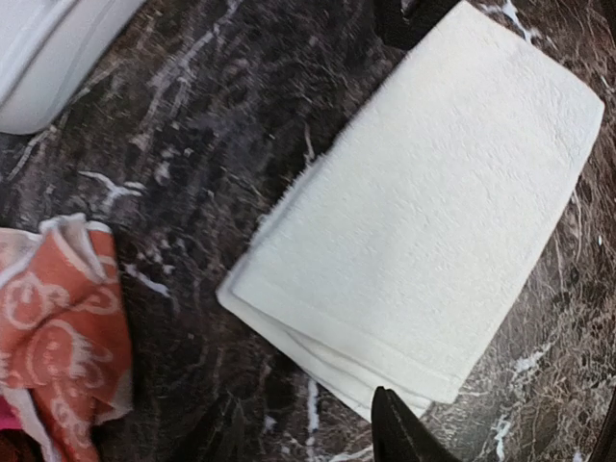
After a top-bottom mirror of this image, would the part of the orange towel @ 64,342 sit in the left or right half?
left
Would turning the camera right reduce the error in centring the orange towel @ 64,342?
no
